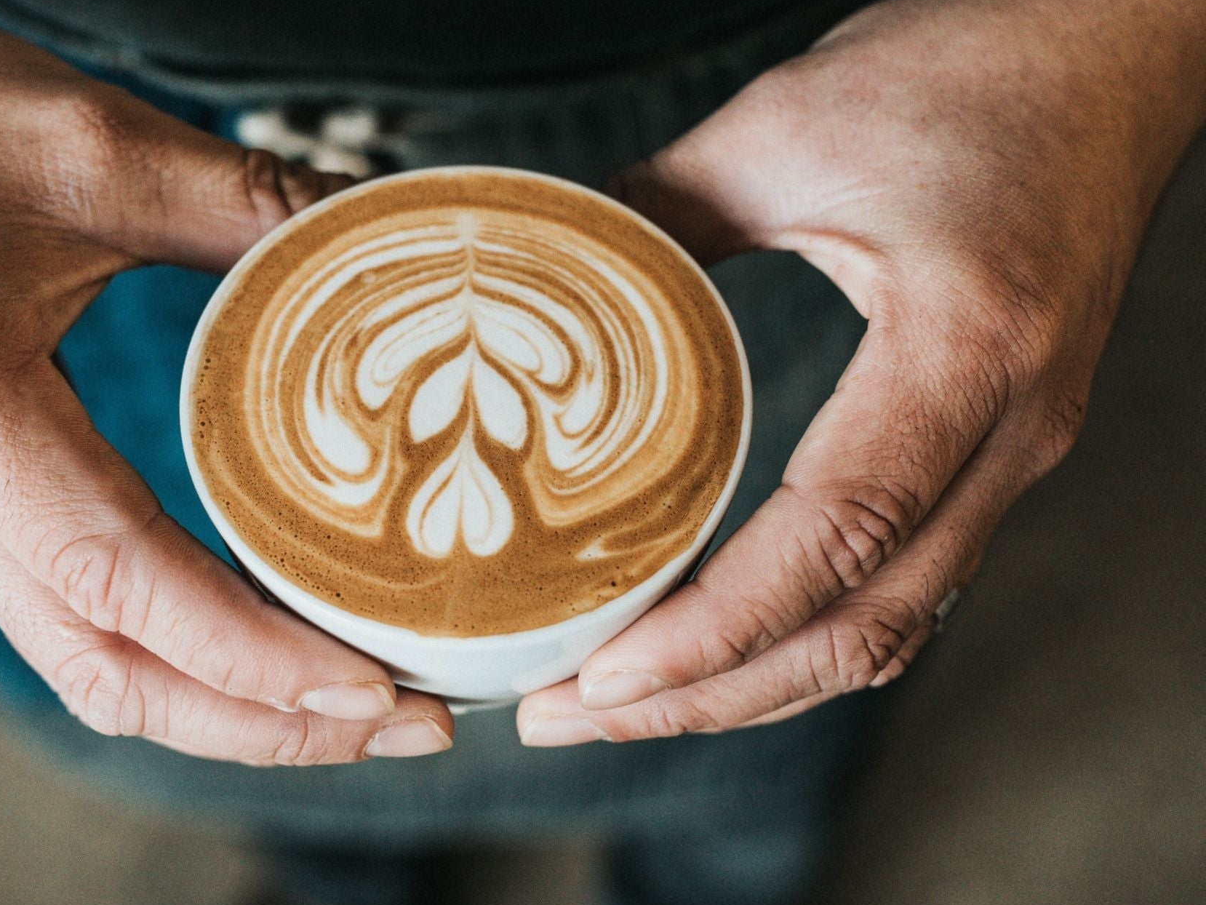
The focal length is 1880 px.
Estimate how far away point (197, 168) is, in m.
0.346
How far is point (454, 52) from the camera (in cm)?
39.2
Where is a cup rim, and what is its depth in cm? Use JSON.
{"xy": [397, 630], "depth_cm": 30.8}
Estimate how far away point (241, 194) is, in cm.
34.7
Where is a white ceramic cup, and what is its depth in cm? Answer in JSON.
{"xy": [468, 654], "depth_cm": 31.0}
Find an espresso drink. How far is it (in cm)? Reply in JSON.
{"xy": [469, 402], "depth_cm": 33.6}
